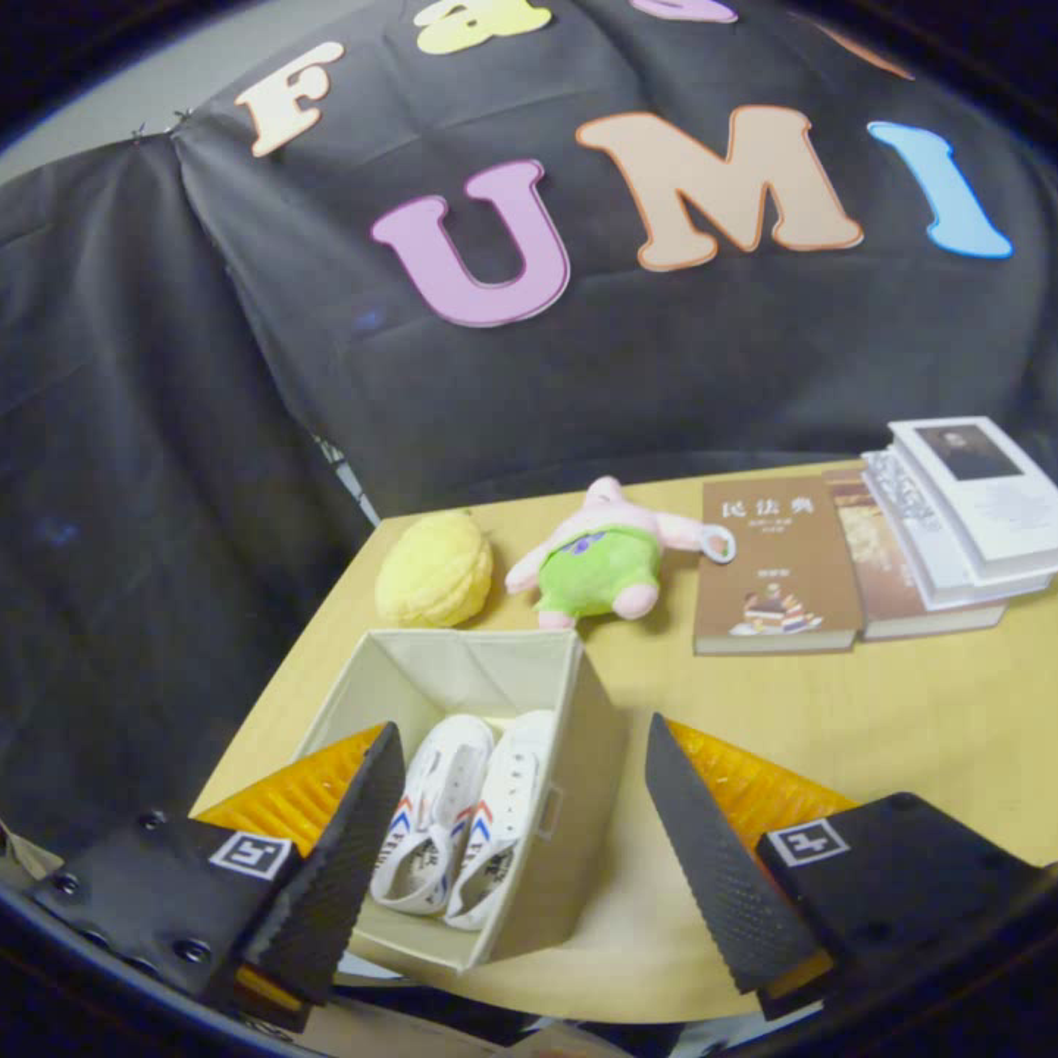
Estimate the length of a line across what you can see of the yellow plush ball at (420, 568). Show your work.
True span ~ 15.0 cm
Edge pixels: (379, 568), (494, 568)
Span in the image = 494 - 379 = 115 px
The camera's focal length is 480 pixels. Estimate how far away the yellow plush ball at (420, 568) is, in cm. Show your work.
Distance from the camera = focal length * true span / span in the image = 480 * 15.0 / 115 = 62.6 cm
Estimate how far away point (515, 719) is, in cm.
42.2
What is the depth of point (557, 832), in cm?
24.5
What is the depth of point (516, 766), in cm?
35.3
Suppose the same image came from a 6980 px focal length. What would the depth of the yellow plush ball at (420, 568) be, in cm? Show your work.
Distance from the camera = focal length * true span / span in the image = 6980 * 15.0 / 115 = 910.4 cm
